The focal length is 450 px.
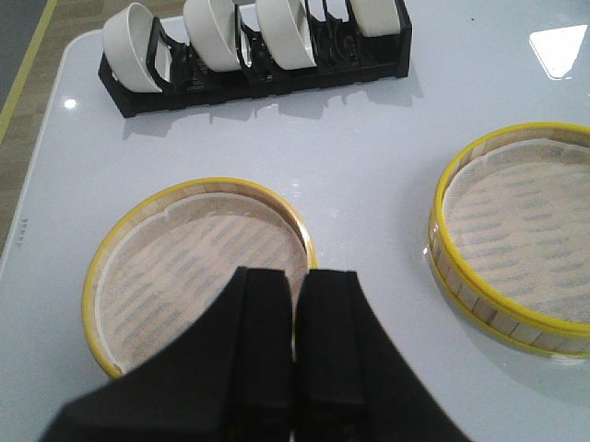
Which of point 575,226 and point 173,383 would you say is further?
point 575,226

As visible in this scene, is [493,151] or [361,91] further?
[361,91]

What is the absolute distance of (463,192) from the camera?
0.465m

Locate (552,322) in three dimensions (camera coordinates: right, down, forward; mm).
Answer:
(197, 94, 350)

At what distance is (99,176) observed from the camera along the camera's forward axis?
588 mm

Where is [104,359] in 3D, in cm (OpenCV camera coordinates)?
(-16.4, 13.6, 39.1)

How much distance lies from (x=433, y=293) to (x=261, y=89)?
0.352 m

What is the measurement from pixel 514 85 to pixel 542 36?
0.353 ft

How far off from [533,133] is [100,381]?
1.630ft

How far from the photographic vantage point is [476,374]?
0.400m

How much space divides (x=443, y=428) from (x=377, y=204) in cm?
45.0

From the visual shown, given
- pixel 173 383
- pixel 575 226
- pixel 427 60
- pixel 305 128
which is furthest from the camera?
pixel 427 60

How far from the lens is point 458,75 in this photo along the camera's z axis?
60.7 cm

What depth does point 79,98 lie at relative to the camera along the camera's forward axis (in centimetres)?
67.8

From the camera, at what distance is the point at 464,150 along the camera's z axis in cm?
45.3

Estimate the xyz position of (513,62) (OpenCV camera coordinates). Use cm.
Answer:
(29.1, -18.5, 60.8)

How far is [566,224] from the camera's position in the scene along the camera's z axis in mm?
434

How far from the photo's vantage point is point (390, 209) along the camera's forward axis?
505 millimetres

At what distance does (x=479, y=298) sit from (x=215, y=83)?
1.413ft

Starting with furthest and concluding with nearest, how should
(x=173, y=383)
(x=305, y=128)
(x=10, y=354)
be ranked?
(x=305, y=128) > (x=10, y=354) > (x=173, y=383)

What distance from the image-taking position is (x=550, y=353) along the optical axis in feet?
1.272

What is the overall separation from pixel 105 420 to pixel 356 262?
0.425 meters

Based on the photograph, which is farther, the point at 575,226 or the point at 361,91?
the point at 361,91
